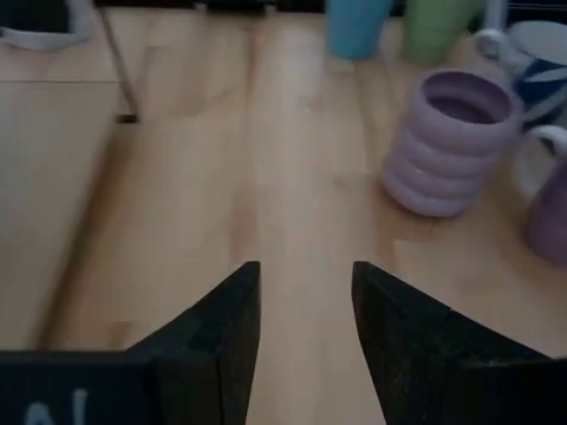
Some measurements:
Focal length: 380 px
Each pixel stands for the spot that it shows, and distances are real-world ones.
What's the length of the vector from point (45,285) to point (315,287)? Tell me briefly.
The straight-line distance between point (45,285) and point (315,287) is 7.6 in.
does point (315,287) sit further than 26 in away from the lens
True or false?
false
Distance of point (45,285) from the lens? Tell me briefly.
Point (45,285) appears at a camera distance of 9.8 in.
the depth at point (236,324)? Answer in a sentence.
The distance between the camera and point (236,324) comes out to 2.8 in.
point (38,268) further than 13 in from cam
True or false?
false
